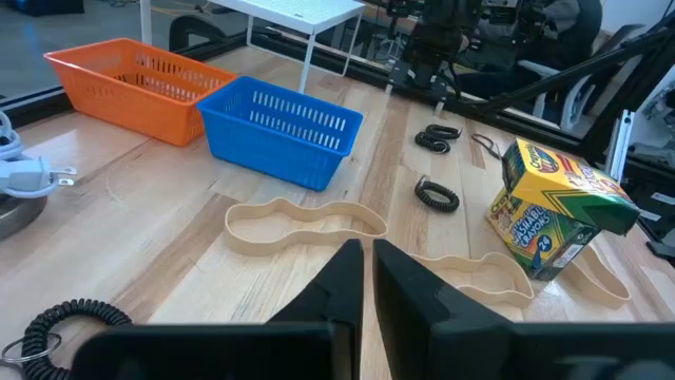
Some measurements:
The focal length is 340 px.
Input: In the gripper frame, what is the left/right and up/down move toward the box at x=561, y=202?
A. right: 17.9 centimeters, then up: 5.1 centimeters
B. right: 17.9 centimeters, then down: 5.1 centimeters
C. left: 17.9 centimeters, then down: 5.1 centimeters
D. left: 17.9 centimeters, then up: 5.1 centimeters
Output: B
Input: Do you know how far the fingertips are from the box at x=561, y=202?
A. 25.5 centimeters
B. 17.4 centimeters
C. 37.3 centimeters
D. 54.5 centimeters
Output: A
